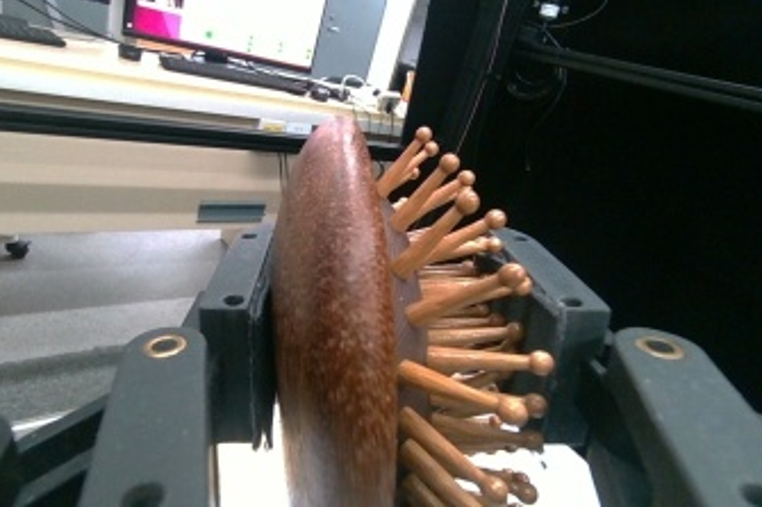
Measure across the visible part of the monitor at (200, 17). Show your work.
Actual size ≈ 61.1 cm
Endpoints: (123, 17), (321, 17)
Apparent size = 321 - 123 = 198 px
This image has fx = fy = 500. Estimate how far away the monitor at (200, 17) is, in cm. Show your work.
Distance from the camera = focal length · actual size / apparent size = 500 · 61.1 / 198 = 154.3 cm
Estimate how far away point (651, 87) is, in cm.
102.4
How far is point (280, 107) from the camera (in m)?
1.35
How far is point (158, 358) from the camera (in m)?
0.07
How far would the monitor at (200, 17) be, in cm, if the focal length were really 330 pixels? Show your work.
Distance from the camera = focal length · actual size / apparent size = 330 · 61.1 / 198 = 101.8 cm
